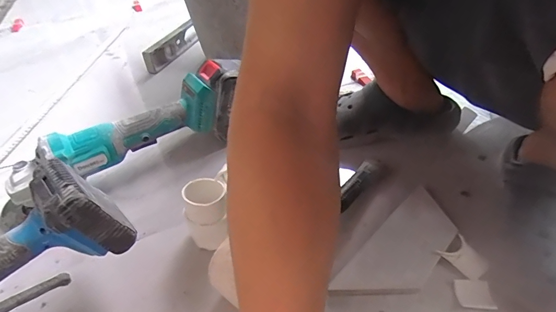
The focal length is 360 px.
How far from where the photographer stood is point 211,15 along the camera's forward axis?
66.7cm

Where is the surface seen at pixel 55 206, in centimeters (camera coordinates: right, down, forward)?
(-19.2, 4.4, 31.4)

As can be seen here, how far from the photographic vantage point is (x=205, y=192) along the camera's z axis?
1.398 ft

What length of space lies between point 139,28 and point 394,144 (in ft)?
2.85

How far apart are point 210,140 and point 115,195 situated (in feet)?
0.58

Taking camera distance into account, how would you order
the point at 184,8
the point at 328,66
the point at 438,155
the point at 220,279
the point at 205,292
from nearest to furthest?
the point at 328,66
the point at 220,279
the point at 205,292
the point at 438,155
the point at 184,8

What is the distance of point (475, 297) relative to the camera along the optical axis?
1.255ft

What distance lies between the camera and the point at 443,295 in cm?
38.7

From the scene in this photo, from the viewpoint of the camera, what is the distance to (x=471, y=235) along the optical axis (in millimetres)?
426

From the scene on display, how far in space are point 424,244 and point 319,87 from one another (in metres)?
0.27

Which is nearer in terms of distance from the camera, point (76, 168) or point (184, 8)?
point (76, 168)

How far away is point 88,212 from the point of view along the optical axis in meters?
0.33

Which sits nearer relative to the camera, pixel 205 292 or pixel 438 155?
pixel 205 292

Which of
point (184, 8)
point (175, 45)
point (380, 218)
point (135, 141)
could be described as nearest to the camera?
point (380, 218)

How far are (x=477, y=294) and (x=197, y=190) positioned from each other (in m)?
0.33

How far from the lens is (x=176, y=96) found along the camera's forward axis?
879mm

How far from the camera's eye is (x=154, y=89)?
812 millimetres

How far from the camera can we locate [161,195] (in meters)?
0.53

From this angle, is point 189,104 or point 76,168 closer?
point 76,168

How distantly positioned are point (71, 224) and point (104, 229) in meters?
0.03

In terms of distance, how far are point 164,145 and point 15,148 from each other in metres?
0.28

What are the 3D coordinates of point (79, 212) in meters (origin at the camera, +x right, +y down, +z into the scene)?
(-0.176, 0.050, 0.322)

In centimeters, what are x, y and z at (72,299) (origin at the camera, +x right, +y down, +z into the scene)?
(-23.1, 16.2, 41.0)
